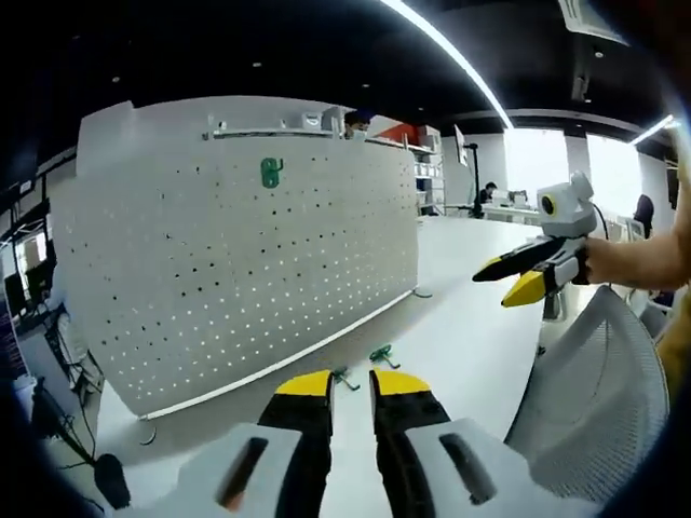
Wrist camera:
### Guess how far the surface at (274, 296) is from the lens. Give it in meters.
The surface at (274, 296) appears at a camera distance of 0.336 meters.

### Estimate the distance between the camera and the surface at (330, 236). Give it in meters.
In camera coordinates, the surface at (330, 236) has a depth of 0.388 meters.

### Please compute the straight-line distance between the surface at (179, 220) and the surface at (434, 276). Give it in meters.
The surface at (434, 276) lies at a distance from the surface at (179, 220) of about 0.672 meters.

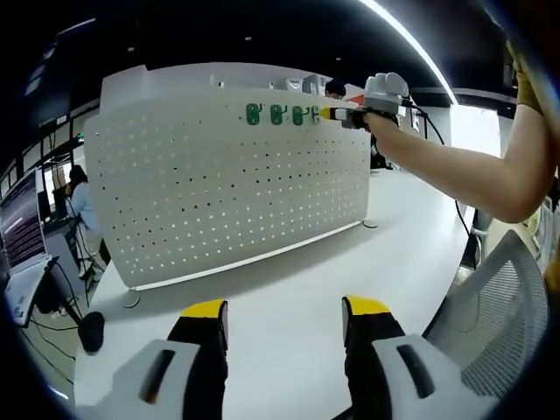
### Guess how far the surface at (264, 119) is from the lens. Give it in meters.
The surface at (264, 119) appears at a camera distance of 0.331 meters.

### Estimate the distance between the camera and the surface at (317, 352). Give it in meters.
In camera coordinates, the surface at (317, 352) has a depth of 0.196 meters.

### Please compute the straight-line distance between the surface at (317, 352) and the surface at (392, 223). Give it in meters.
The surface at (392, 223) lies at a distance from the surface at (317, 352) of about 0.507 meters.

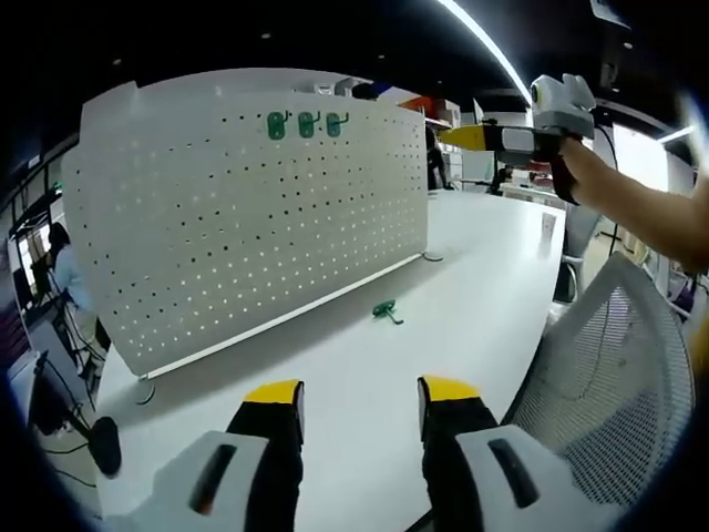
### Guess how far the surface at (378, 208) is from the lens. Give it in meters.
The surface at (378, 208) appears at a camera distance of 0.460 meters.

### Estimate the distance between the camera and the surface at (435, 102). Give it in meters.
In camera coordinates, the surface at (435, 102) has a depth of 3.666 meters.

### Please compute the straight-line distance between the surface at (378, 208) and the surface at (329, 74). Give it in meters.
The surface at (329, 74) lies at a distance from the surface at (378, 208) of about 3.425 meters.

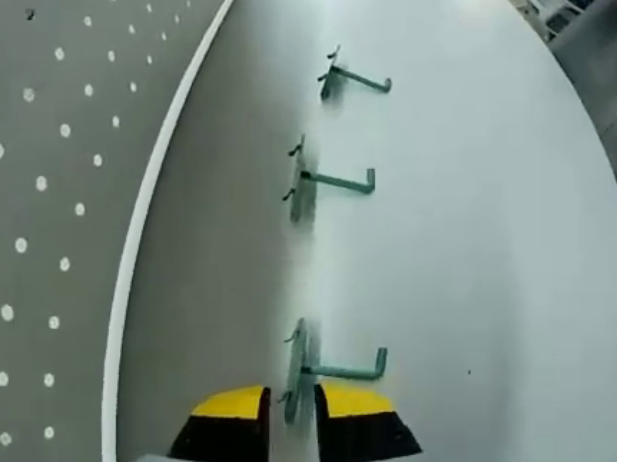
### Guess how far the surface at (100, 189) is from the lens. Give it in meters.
The surface at (100, 189) appears at a camera distance of 0.121 meters.

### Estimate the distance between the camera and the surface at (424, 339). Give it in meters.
In camera coordinates, the surface at (424, 339) has a depth of 0.127 meters.

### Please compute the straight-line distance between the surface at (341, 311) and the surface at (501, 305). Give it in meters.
The surface at (501, 305) lies at a distance from the surface at (341, 311) of about 0.084 meters.

